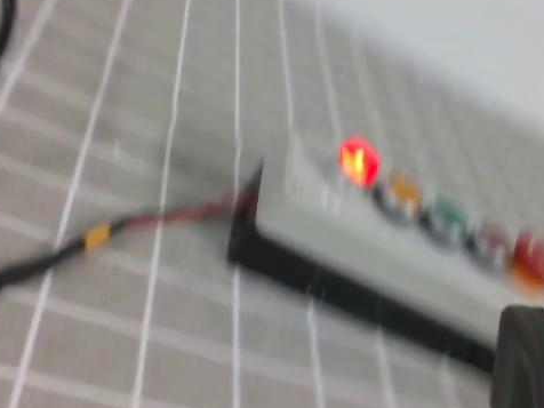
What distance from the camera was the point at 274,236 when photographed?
36.5 cm

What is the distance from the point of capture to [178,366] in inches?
12.61

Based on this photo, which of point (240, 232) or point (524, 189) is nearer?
point (240, 232)

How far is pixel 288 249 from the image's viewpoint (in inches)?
14.64

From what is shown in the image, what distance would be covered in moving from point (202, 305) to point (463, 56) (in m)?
0.548

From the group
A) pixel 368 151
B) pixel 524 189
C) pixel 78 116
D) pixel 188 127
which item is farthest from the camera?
pixel 524 189

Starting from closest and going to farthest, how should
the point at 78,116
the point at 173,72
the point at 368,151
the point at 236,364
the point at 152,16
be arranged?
the point at 236,364 < the point at 368,151 < the point at 78,116 < the point at 173,72 < the point at 152,16

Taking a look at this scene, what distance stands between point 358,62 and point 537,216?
0.229 metres

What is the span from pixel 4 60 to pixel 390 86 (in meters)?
0.394

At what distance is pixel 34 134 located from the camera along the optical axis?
380 millimetres

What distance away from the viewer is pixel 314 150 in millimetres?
388

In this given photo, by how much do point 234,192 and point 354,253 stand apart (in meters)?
0.099

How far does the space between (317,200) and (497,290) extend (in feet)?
0.395

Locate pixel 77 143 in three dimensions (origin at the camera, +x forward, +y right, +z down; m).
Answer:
(0.393, -0.109, -0.034)

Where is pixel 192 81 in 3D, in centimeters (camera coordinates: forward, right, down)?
(50.5, -5.7, -8.9)

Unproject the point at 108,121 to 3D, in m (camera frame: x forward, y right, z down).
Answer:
(0.420, -0.098, -0.049)

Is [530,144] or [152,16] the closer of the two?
[152,16]

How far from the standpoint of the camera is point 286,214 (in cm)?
35.5

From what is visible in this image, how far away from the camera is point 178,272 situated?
0.362m

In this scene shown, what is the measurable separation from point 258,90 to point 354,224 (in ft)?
0.718

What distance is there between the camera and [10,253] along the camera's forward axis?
318mm

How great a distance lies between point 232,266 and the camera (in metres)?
0.385

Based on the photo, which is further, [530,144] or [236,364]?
[530,144]
